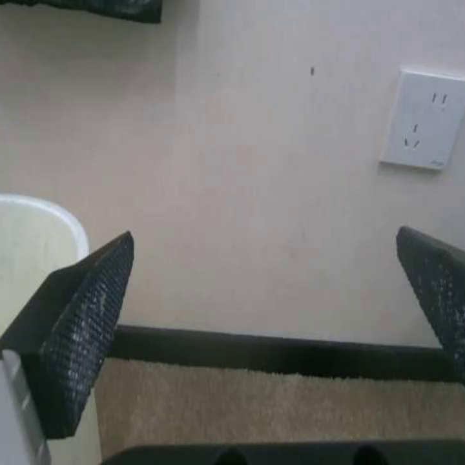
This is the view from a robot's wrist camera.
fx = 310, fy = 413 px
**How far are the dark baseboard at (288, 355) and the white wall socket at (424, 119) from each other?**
34.5cm.

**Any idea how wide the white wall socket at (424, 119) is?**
9.1cm.

